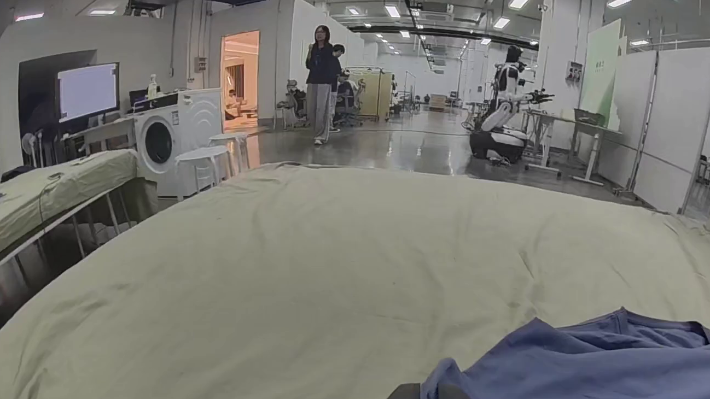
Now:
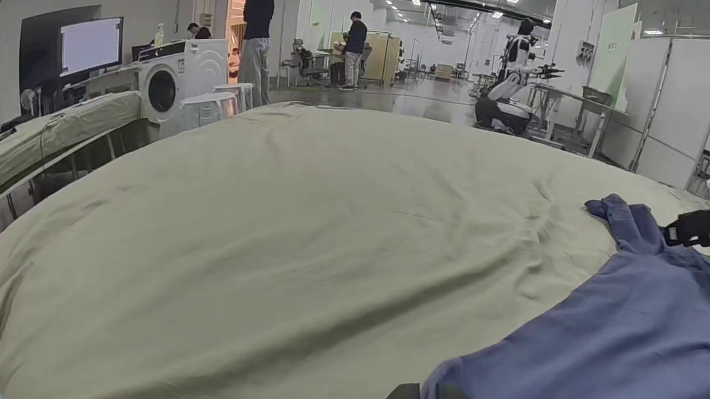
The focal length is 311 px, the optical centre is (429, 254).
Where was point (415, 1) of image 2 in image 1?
[404, 33]
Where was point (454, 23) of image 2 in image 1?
[444, 52]
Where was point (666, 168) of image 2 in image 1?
[663, 183]
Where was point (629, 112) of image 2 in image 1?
[622, 131]
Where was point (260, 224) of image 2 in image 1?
[249, 340]
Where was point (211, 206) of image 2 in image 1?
[204, 315]
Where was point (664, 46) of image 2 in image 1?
[651, 58]
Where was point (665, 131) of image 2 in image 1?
[660, 145]
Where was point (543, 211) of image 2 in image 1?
[526, 294]
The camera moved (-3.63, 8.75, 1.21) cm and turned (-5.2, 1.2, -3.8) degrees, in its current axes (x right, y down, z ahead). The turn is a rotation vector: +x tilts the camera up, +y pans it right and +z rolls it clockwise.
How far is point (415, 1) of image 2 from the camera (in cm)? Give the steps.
In image 1: (404, 33)
Lens distortion: too large to triangulate
Depth ≈ 591.1 cm
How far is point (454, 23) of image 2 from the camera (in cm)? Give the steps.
In image 1: (444, 52)
Lens distortion: too large to triangulate
Depth ≈ 617.5 cm
